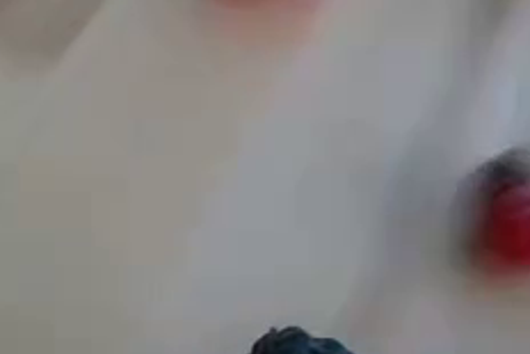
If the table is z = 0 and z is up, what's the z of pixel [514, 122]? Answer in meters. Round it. Its height is 0.00m.
